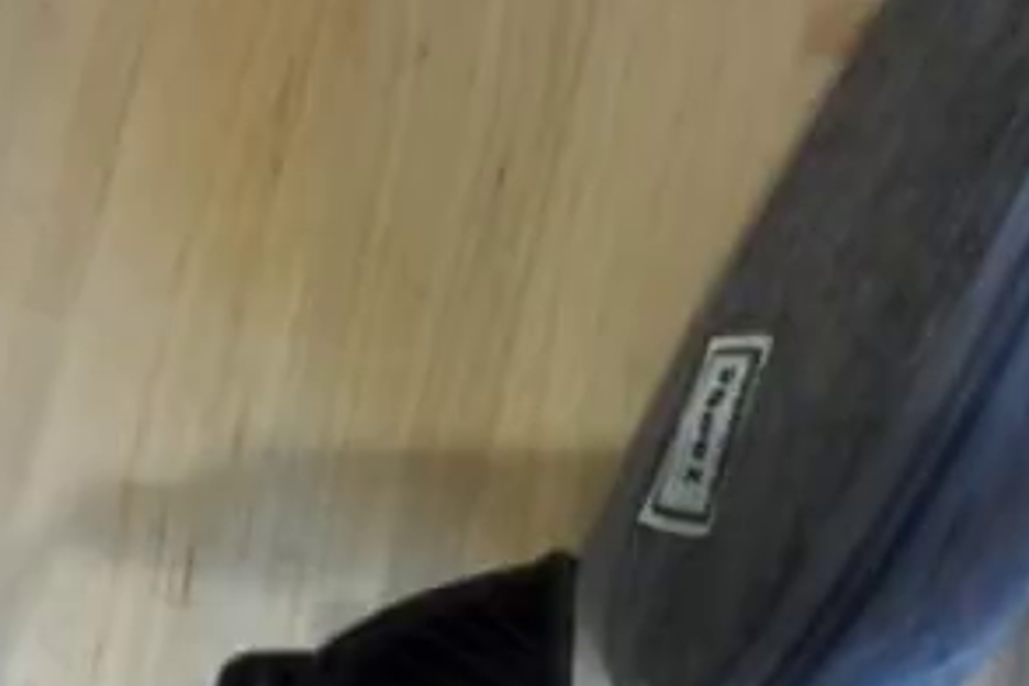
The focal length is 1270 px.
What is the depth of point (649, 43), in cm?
27.6
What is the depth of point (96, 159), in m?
0.272
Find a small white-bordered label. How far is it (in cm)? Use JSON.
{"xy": [705, 442], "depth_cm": 22.9}
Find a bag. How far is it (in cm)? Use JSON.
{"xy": [1009, 306], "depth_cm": 19.8}
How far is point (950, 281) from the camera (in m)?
0.199
